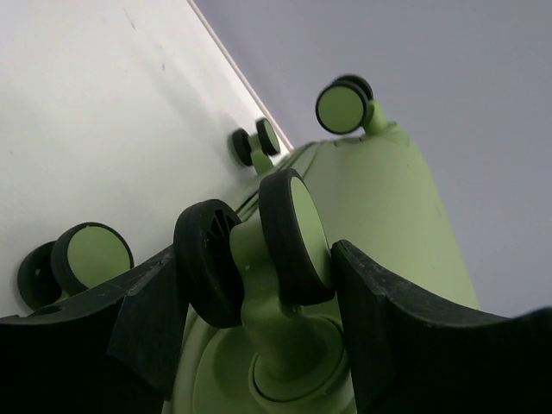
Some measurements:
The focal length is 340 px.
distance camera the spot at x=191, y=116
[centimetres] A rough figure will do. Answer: 43 centimetres.
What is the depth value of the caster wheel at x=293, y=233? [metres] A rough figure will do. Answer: 0.11 metres.
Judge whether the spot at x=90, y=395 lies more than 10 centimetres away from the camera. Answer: No.
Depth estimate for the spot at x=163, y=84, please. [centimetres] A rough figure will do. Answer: 40 centimetres.
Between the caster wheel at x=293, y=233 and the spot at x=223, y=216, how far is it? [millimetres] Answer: 41 millimetres.
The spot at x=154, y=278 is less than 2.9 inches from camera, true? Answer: No.
